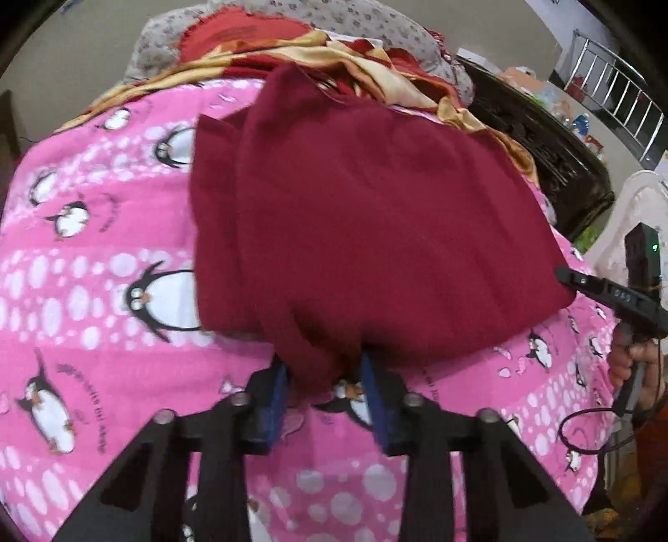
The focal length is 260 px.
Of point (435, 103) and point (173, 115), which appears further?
point (435, 103)

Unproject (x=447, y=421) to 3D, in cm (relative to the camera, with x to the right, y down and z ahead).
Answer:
(4.1, 4.4, 6.8)

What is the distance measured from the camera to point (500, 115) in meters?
0.802

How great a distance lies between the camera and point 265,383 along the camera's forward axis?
0.090 meters

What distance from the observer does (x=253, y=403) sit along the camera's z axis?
7.7 centimetres

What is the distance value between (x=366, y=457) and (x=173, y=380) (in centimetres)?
11.0

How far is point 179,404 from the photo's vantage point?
10.4cm

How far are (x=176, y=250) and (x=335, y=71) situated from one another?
0.976 ft

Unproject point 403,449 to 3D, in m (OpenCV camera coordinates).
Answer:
(0.025, 0.051, 0.065)

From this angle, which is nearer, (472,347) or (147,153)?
(472,347)

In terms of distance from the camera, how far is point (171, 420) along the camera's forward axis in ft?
0.205

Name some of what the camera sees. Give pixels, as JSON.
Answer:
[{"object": "dark red garment", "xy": [368, 217]}, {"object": "dark wooden cabinet", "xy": [542, 153]}, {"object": "pink penguin quilt", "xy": [82, 292]}]

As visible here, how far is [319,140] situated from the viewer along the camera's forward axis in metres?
0.170

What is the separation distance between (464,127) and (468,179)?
0.719 feet

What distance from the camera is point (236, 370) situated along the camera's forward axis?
123mm

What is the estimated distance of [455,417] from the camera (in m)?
0.069

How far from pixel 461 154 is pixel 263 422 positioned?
30.2 centimetres

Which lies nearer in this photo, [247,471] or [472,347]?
[247,471]
